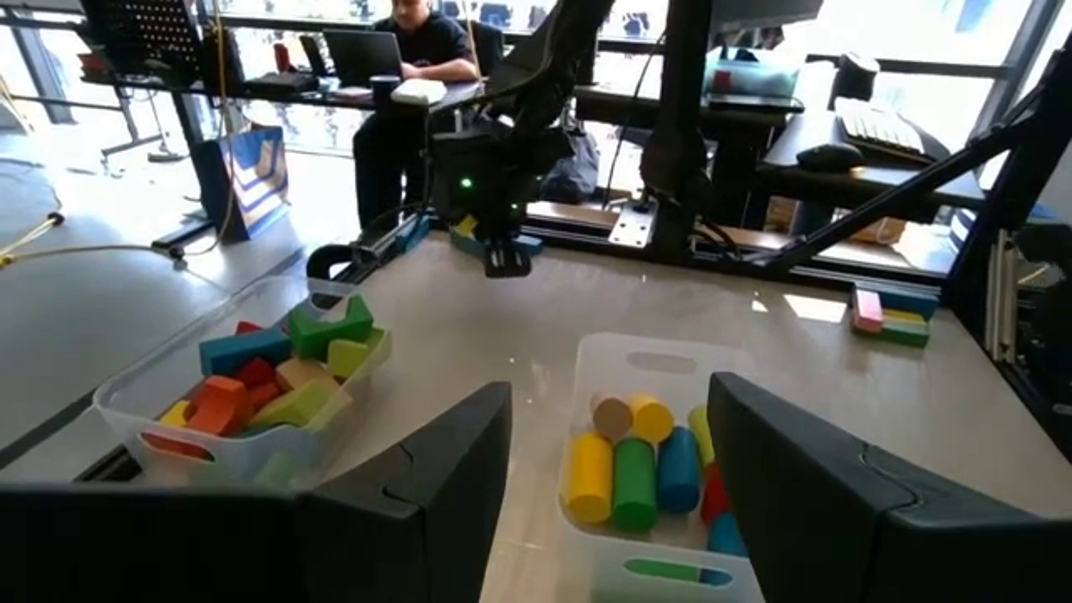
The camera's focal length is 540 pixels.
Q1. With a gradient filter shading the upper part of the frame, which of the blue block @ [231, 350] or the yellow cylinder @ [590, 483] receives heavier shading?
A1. The blue block

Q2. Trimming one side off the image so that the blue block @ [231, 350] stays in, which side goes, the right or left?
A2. Right

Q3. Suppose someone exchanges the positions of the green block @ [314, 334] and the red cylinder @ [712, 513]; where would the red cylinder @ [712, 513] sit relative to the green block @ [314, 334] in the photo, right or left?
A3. Left

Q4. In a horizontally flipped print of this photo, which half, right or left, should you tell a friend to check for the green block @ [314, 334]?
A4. Right

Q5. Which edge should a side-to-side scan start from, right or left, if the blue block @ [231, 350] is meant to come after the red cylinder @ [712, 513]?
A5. Right

